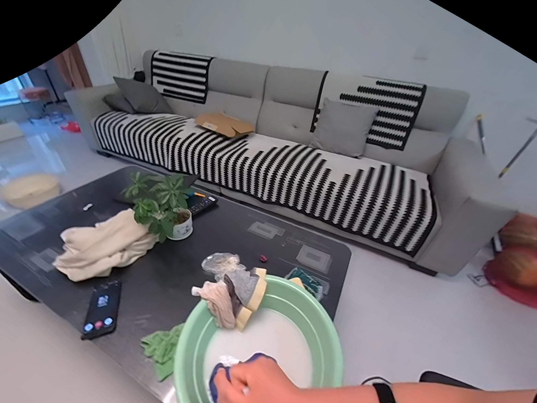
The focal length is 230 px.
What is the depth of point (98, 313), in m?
0.646
